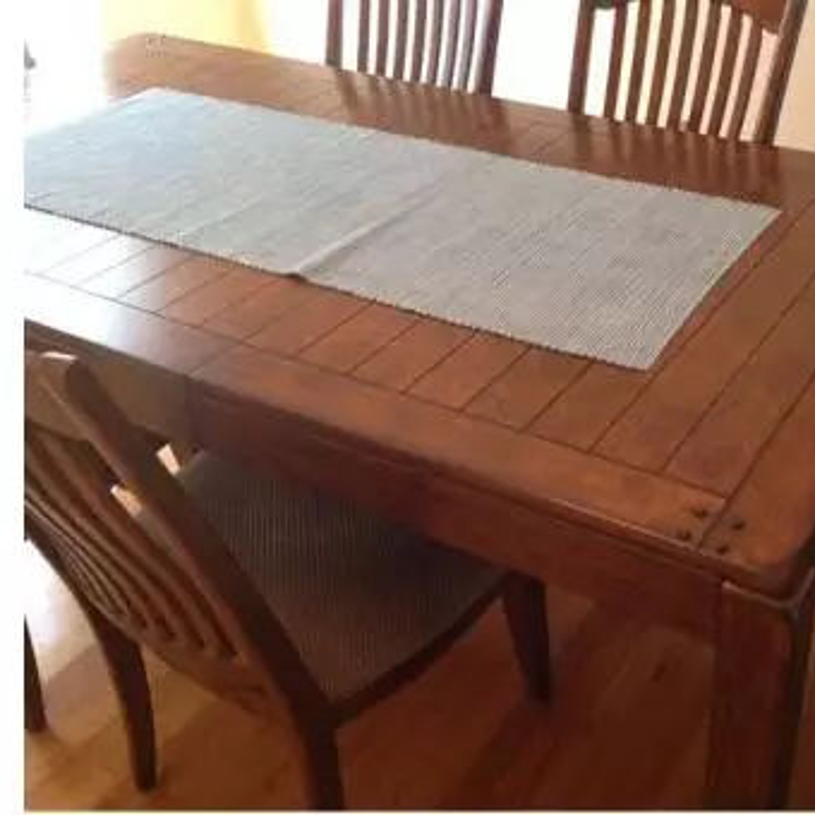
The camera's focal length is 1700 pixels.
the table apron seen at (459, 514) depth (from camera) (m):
1.78
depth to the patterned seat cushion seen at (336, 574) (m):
2.10
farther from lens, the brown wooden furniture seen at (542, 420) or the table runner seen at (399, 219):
table runner
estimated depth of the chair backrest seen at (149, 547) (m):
1.80
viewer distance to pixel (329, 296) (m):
2.01
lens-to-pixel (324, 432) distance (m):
1.81
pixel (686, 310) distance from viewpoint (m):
1.97
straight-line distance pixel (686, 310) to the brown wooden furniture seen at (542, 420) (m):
0.27
